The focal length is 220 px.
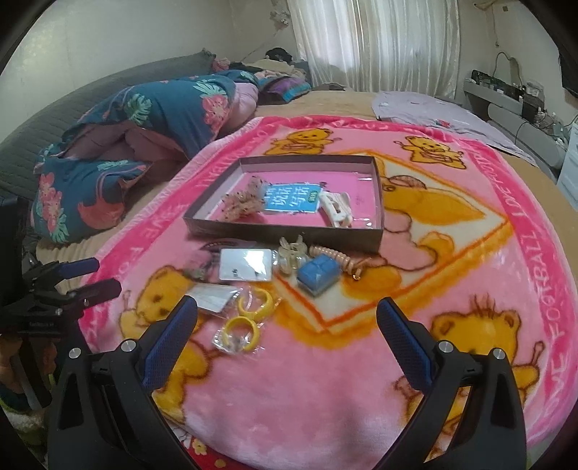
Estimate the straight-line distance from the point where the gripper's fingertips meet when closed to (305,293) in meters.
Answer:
0.12

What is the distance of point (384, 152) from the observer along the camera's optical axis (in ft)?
1.61

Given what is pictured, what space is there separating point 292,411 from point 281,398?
0.66 inches

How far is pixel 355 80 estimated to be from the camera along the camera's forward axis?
2064 millimetres

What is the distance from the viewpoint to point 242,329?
0.671 ft

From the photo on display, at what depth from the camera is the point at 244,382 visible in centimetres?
17.5

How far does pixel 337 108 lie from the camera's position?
937 mm

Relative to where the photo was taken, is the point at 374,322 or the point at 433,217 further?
the point at 433,217

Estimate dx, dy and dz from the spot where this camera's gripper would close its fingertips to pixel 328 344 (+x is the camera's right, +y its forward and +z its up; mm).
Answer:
(39, 63, -65)

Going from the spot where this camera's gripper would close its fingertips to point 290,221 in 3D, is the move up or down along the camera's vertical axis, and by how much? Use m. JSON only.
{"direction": "up", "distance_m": 0.061}

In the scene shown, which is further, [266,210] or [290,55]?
[290,55]

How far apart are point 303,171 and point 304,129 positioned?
1.037 ft

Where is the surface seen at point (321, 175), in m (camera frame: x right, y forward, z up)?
(0.071, 0.437, 0.126)

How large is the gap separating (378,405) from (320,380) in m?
0.06

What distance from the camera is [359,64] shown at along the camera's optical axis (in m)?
1.89

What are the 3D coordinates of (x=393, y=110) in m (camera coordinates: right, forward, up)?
(0.481, 0.790, 0.570)

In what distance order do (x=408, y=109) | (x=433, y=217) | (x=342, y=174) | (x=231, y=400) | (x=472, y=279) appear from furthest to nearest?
(x=408, y=109) → (x=342, y=174) → (x=433, y=217) → (x=472, y=279) → (x=231, y=400)

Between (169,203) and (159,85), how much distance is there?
1.265 ft

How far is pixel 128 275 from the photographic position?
0.30 meters

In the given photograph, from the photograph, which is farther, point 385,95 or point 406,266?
point 385,95

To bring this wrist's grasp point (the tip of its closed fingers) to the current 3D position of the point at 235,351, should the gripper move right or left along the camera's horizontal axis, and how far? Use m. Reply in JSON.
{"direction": "left", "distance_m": 0.051}

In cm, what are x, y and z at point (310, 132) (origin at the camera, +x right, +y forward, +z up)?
(7.5, 64.4, 33.3)

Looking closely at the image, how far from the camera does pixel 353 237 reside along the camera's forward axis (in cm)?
26.3

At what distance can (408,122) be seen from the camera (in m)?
0.64

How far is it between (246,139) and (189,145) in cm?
19.3

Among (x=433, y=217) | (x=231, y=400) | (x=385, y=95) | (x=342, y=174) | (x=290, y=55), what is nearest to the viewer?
(x=231, y=400)

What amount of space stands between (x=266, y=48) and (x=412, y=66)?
176.9 centimetres
